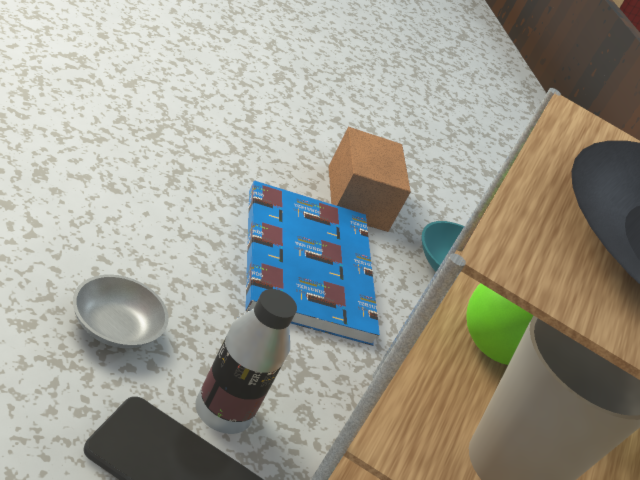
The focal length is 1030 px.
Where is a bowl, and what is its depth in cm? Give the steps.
Pixel: (120, 311)
Edge pixels: (76, 290), (162, 333)
Apparent size = √((162 − 76)² + (333 − 290)²) = 96 px
Actual size ≈ 8.0 cm
Depth = focal length × actual size / apparent size = 1030 × 8.0 / 96 = 85.8 cm
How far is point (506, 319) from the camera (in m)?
0.723
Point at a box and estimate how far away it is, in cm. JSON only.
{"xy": [369, 177], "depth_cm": 109.7}
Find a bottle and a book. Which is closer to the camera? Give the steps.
Bottle: pixel (247, 364), depth ≈ 78.4 cm
Book: pixel (312, 261), depth ≈ 102.3 cm
Compare the depths: 78.4 < 102.3
Closer to the camera: bottle
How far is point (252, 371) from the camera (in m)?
0.787
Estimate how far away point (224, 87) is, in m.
1.242
